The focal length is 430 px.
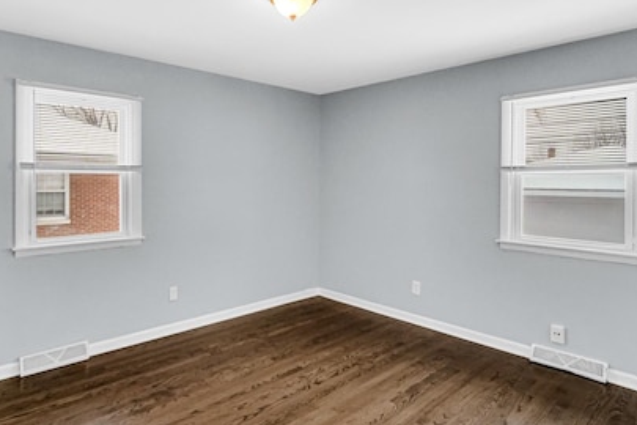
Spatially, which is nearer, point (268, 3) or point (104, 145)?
point (268, 3)

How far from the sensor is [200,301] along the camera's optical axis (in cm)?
406

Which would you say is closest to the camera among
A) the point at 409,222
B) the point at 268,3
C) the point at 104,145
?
the point at 268,3

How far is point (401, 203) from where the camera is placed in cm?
441

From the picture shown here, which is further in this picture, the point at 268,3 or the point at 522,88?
the point at 522,88

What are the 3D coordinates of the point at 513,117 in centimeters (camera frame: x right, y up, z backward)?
(157, 79, -370)

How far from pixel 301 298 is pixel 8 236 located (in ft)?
10.0

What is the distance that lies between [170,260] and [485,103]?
306 centimetres

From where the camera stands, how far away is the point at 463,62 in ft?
12.5

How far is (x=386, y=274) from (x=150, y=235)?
7.80 feet

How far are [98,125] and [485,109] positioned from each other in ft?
10.6

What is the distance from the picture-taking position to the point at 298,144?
4.89 metres

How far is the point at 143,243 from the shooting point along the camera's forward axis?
3.59m

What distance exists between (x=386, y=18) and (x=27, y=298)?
314 cm

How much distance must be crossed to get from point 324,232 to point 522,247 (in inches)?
85.0

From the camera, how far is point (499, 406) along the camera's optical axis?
9.45 feet

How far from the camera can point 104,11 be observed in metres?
2.49

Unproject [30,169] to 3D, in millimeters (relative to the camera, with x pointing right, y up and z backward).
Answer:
(-2067, 310, -2867)

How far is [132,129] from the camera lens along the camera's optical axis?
347cm

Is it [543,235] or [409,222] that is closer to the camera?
[543,235]

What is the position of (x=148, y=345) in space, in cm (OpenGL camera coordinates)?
(-144, -111, -356)

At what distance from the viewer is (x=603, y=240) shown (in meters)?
3.39

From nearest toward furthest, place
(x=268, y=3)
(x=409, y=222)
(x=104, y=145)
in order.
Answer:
(x=268, y=3) → (x=104, y=145) → (x=409, y=222)
